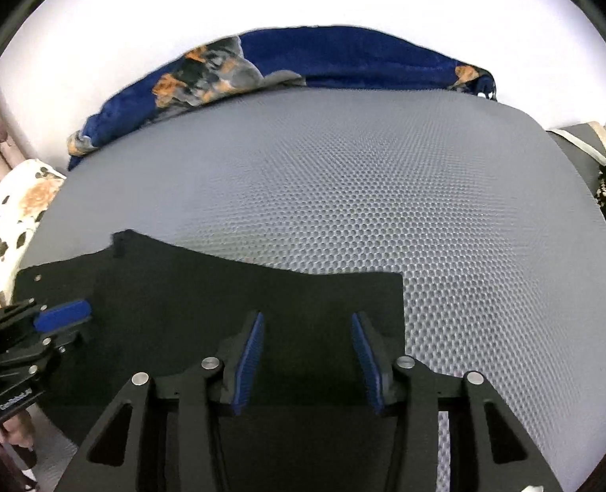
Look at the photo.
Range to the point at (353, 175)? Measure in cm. 21.0 centimeters
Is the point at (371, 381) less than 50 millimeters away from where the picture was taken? no
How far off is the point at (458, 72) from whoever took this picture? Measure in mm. 280 millimeters
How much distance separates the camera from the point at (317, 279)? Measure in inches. 6.1 inches
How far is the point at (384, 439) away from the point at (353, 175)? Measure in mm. 201 millimeters
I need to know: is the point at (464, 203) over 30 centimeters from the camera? no
